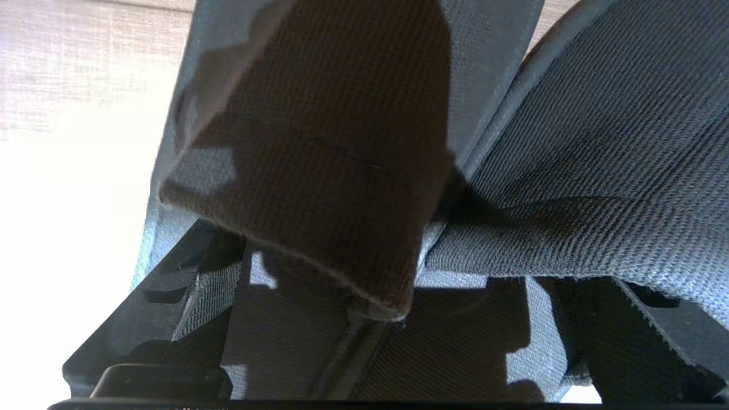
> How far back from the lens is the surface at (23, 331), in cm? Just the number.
12.4
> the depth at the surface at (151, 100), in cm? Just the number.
11.9
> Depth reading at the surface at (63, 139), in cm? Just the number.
11.7
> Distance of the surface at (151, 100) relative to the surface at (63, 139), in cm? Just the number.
3.0
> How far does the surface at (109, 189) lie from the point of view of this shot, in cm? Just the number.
12.1
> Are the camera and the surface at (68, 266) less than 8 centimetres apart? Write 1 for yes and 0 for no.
0
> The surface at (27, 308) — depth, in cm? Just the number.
12.3
